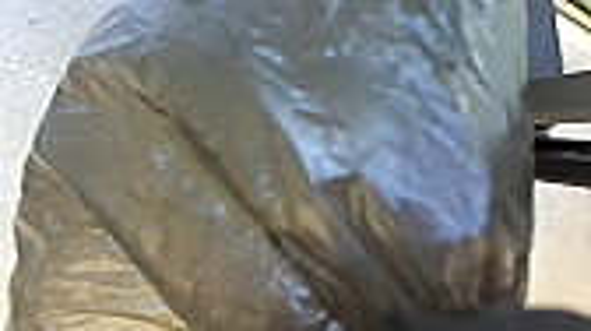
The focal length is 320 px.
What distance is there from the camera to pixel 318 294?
0.404 ft

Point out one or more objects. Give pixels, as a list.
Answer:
- trash bag [223,191]

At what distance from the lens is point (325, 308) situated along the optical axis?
0.123 metres
